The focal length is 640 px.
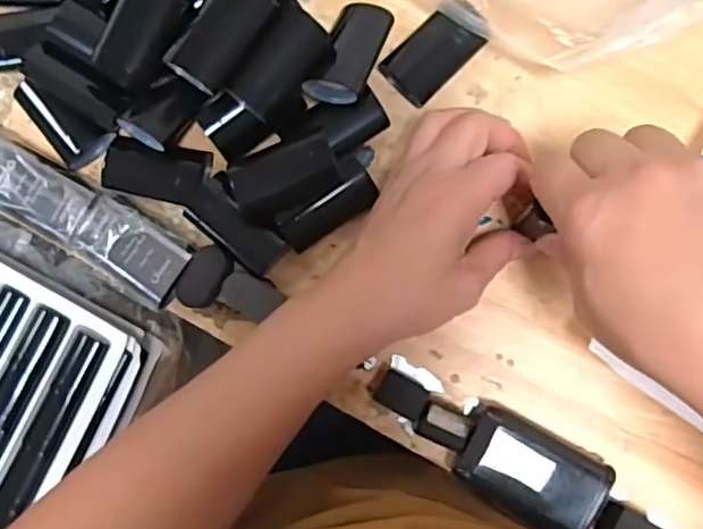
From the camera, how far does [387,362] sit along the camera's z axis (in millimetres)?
364

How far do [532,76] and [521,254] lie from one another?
10.6 cm

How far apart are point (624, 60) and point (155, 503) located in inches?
13.62

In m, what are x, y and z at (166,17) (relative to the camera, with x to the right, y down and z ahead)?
(-0.098, -0.130, 0.338)

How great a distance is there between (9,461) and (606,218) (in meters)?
0.567

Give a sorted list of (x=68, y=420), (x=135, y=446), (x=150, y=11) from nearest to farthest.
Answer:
(x=135, y=446)
(x=150, y=11)
(x=68, y=420)

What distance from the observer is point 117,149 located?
37.7 cm

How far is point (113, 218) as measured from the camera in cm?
35.5

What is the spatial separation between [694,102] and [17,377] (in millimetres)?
590

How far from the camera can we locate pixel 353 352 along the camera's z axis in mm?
313

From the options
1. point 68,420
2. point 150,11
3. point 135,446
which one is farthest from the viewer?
point 68,420

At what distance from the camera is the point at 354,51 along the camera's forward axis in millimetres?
358

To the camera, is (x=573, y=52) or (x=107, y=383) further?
(x=107, y=383)

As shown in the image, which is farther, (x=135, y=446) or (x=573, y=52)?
(x=573, y=52)

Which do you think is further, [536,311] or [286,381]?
[536,311]

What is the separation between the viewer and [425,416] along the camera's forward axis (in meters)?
0.343

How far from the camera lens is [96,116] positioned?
372 millimetres

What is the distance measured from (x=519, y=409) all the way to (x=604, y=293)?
0.125 metres

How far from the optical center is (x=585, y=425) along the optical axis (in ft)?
1.201

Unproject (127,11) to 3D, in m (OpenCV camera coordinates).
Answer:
(-0.118, -0.133, 0.336)

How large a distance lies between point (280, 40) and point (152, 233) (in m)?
0.127

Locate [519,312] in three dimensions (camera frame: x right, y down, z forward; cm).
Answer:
(9.5, 2.8, 36.6)

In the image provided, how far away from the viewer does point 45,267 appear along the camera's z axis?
676 millimetres
